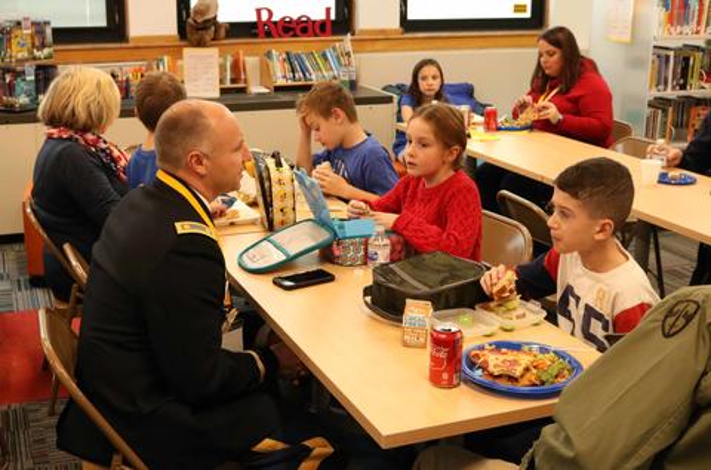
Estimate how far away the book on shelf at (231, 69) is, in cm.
655.5
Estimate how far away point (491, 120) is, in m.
5.500
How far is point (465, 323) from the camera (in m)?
2.582
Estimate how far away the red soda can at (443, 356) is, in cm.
219.7
